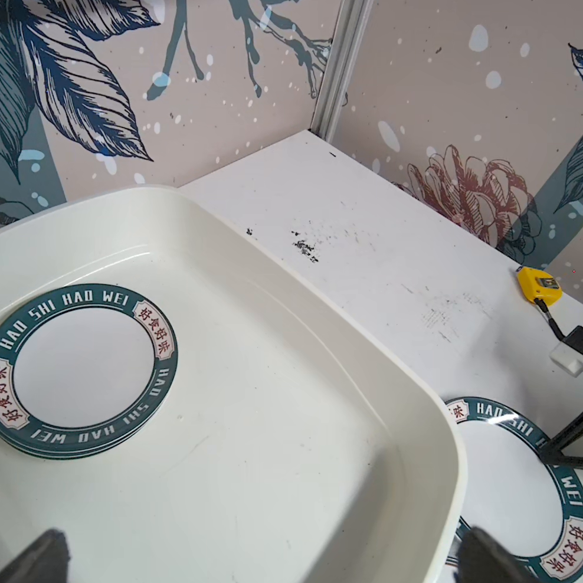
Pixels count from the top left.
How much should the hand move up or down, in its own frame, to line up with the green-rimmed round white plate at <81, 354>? 12.8 cm down
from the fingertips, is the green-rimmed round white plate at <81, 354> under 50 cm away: Yes
